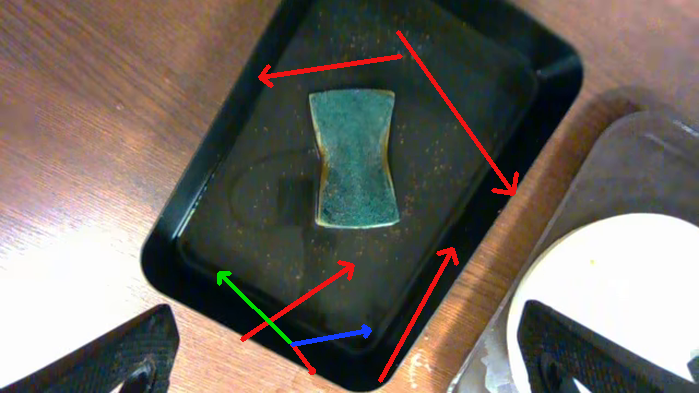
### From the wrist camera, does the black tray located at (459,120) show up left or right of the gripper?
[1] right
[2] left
[1]

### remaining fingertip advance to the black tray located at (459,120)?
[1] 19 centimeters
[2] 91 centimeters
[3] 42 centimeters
[1]

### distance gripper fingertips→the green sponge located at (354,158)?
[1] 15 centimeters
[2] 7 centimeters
[1]

